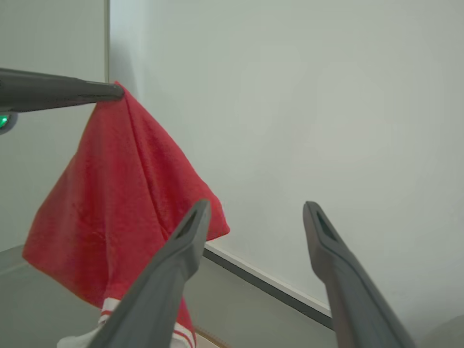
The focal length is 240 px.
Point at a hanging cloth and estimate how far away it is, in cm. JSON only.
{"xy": [120, 193], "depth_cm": 17.5}
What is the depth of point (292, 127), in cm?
61.1
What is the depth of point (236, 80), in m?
0.664
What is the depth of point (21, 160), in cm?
67.1
